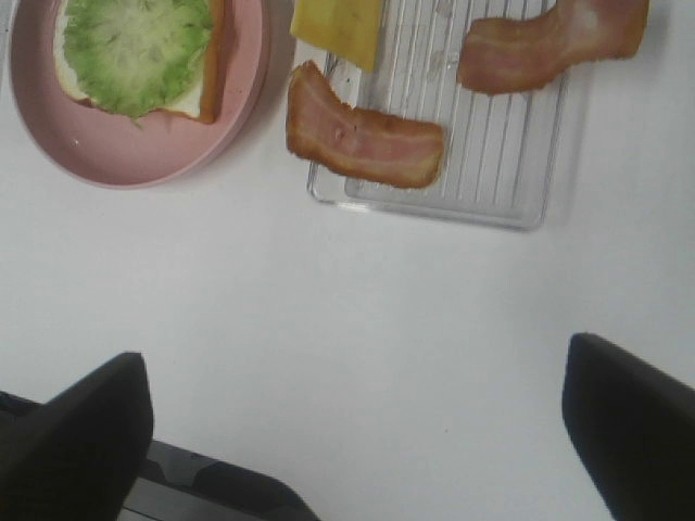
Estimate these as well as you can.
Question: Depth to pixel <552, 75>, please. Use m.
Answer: ~0.291m

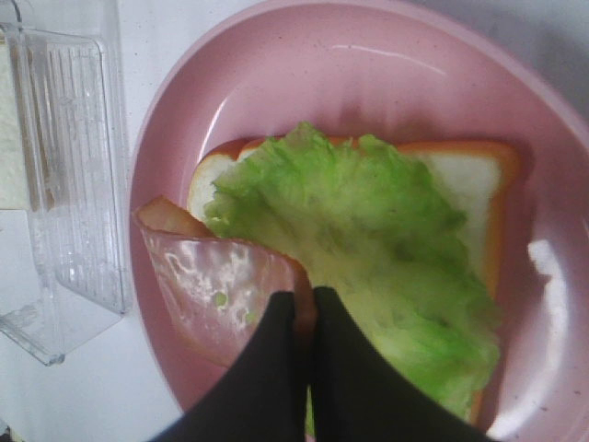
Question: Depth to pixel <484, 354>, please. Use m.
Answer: ~0.128m

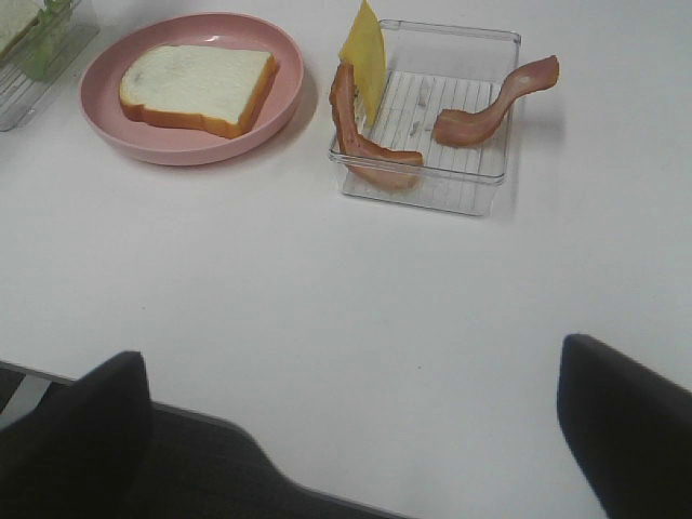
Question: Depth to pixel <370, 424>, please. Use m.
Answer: ~0.326m

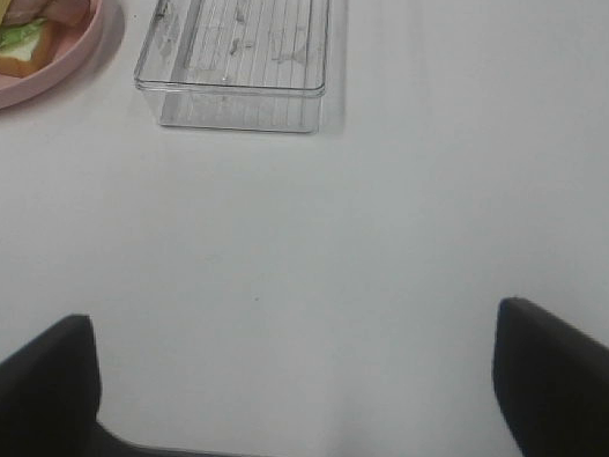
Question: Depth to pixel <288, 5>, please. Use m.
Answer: ~0.493m

